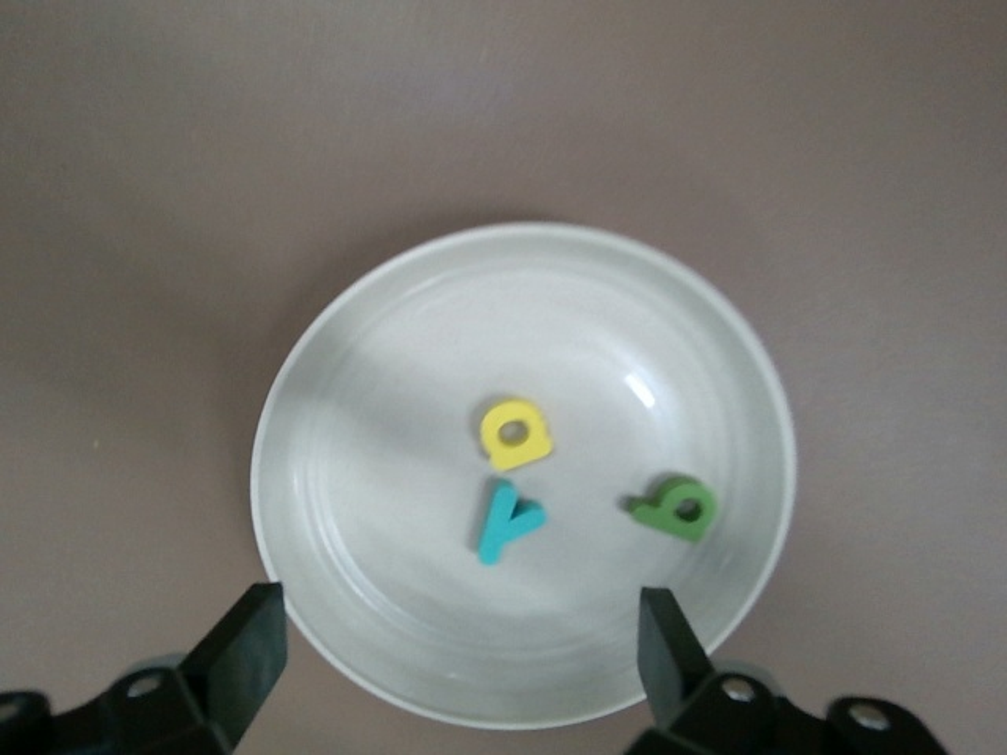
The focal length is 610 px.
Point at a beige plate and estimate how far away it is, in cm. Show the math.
Location: (378, 315)
Endpoints: (250, 476), (795, 476)
Size in pixels = 795 - 250 = 545 px
True size ≈ 19.8 cm
Depth = focal length × true size / size in pixels = 610 × 19.8 / 545 = 22.2 cm
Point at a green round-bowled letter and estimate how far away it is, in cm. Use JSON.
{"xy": [675, 508], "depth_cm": 24.5}
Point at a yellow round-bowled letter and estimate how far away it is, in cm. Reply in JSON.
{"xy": [518, 433], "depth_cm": 23.5}
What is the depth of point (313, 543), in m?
0.23
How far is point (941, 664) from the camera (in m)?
0.28
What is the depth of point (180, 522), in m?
0.24
